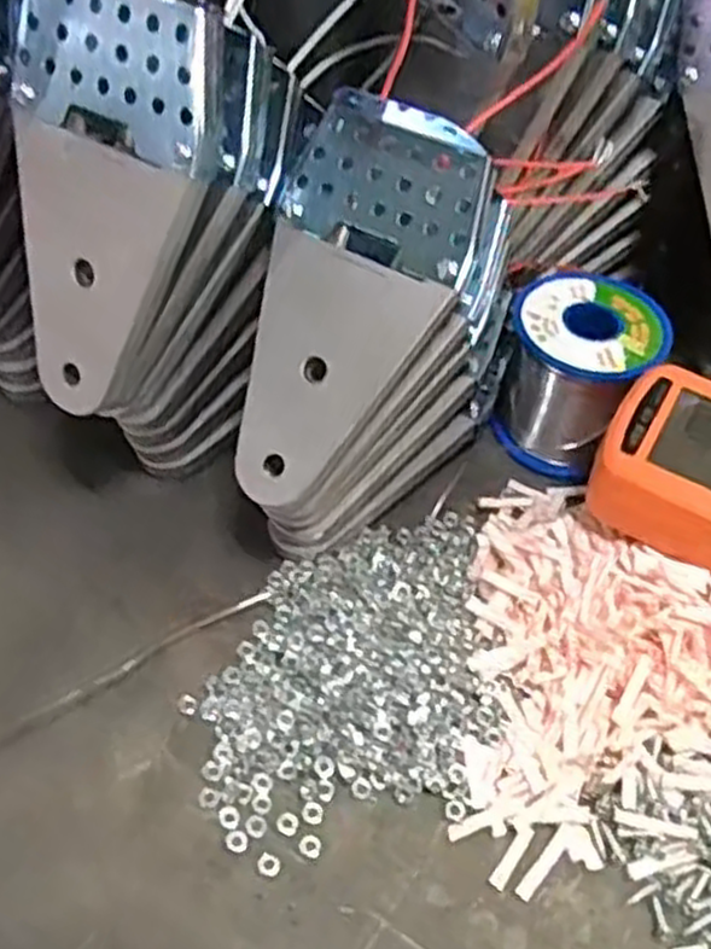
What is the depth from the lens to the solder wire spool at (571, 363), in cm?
40.6
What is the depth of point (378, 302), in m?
0.312
